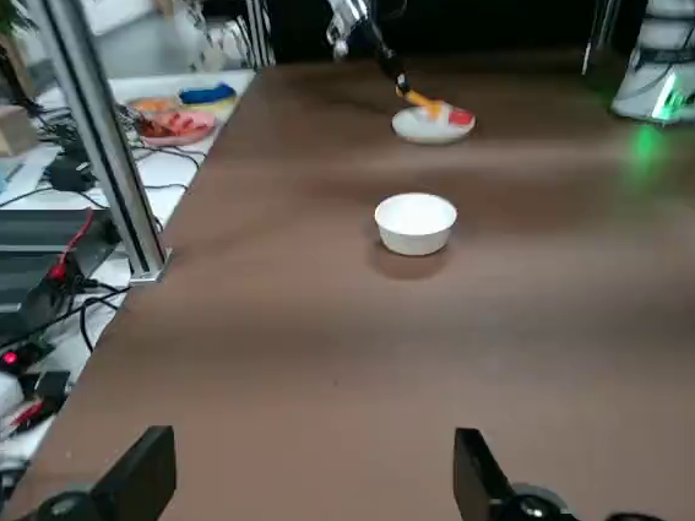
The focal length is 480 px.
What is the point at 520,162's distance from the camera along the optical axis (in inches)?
36.60

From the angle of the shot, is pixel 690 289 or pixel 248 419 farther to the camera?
pixel 690 289

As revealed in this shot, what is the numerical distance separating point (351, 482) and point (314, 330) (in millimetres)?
204

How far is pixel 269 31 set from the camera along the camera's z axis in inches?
63.85

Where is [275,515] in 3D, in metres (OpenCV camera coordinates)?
(-0.062, 0.219, 0.397)

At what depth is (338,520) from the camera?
390mm

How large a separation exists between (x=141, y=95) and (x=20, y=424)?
4.029 ft

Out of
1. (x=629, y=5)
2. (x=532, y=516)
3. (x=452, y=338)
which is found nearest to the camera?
(x=532, y=516)

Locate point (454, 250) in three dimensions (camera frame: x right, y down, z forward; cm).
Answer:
(15.6, -1.4, 70.0)

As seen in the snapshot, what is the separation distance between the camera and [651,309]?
57.7cm

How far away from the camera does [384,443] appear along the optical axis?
448 mm

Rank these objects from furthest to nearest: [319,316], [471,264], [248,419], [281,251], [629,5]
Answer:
[629,5] > [281,251] > [471,264] > [319,316] > [248,419]

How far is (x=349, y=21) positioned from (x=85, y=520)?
3.808ft

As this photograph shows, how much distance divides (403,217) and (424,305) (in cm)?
18.3

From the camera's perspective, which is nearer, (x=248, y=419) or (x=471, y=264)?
(x=248, y=419)

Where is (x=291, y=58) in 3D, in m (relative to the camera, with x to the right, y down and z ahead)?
(-0.196, -0.701, 1.671)

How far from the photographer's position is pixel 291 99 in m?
1.34

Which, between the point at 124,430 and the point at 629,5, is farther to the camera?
the point at 629,5

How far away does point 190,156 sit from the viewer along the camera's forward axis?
3.460 feet

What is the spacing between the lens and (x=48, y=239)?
68.4 cm

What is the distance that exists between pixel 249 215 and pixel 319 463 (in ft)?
1.61

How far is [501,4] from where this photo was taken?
5.169ft

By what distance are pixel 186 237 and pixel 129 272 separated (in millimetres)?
110
